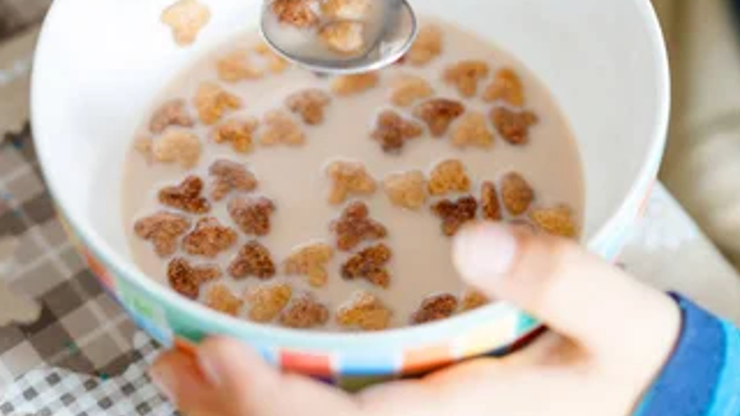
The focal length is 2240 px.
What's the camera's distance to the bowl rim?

19.2 inches.

